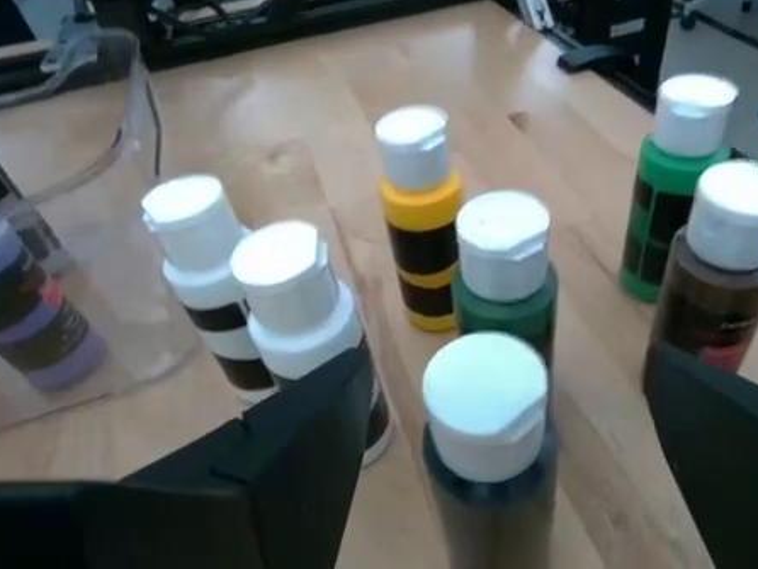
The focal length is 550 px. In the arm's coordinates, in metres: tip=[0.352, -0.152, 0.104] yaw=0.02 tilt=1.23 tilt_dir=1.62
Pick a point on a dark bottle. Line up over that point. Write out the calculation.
Dark bottle: pixel (485, 425)
Where the gripper would land: (506, 394)
Gap right in the picture ≈ -0.005 m
Gap up in the picture ≈ -0.007 m
Picture right, in the arm's axes = (cos(yaw), sin(yaw)) = (cos(0.02), sin(0.02)) = (1.000, 0.020)
Picture up, in the arm's axes = (-sin(yaw), cos(yaw)) = (-0.020, 1.000)
Move = gap right × picture right + gap up × picture up = -0.005 × (1.000, 0.020) + (-0.007) × (-0.020, 1.000) = (-0.005, -0.007) m
Goal = tip + move = (0.352, -0.152) + (-0.005, -0.007) = (0.347, -0.159) m
Distance to move = √((-0.005)² + (-0.007)²) = 0.009 m
Already lined up (within 0.02 m)? 0.009 < 0.02, so yes
